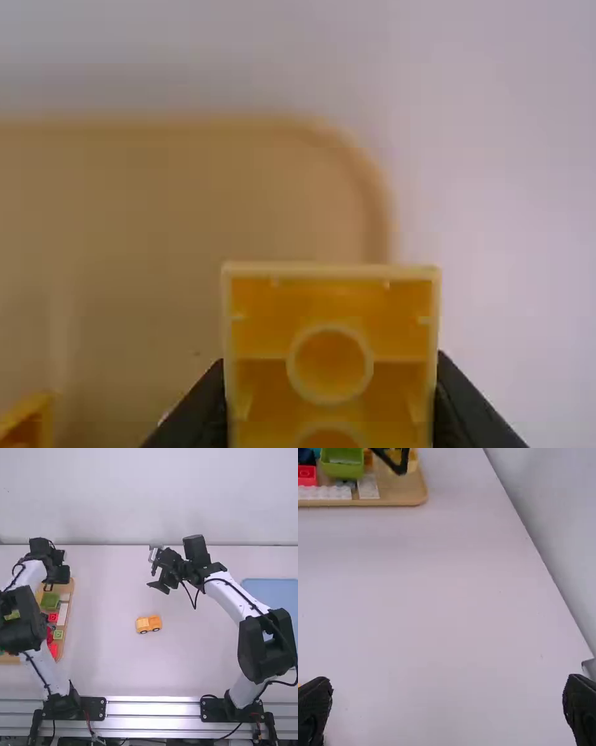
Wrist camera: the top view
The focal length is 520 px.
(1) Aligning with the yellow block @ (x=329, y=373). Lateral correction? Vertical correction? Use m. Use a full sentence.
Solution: The horizontal and vertical correction to target the yellow block @ (x=329, y=373) is 0.000 metres to the left and 0.011 metres up.
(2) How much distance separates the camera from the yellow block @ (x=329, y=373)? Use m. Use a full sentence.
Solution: The yellow block @ (x=329, y=373) sits 0.082 metres from the camera.
